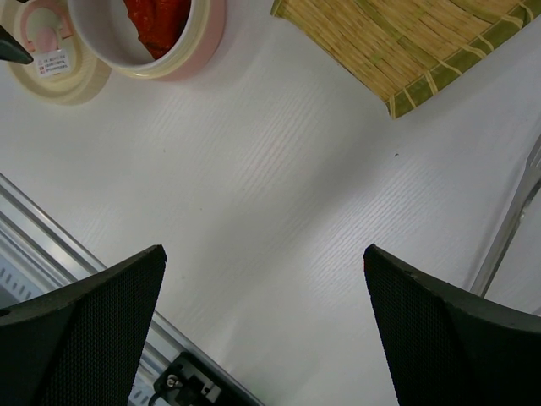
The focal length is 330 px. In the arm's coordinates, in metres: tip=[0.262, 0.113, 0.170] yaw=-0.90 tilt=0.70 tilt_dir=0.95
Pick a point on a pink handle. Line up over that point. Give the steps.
Pink handle: pixel (66, 31)
Spot straight below the gripper: (303, 192)
Error right in the picture ≈ -0.222 m
Error up in the picture ≈ 0.144 m
Picture right, in the arm's axes = (cos(yaw), sin(yaw)) = (cos(-0.90), sin(-0.90)) = (0.622, -0.783)
Picture up, in the arm's axes = (-sin(yaw), cos(yaw)) = (0.783, 0.622)
Move = error right × picture right + error up × picture up = -0.222 × (0.622, -0.783) + 0.144 × (0.783, 0.622) = (-0.025, 0.263) m
New position = tip + move = (0.262, 0.113) + (-0.025, 0.263) = (0.237, 0.376) m
Length of the move = √((-0.025)² + 0.263²) = 0.264 m
Lined up before moving (within 0.02 m)? 0.264 ≥ 0.02, so no
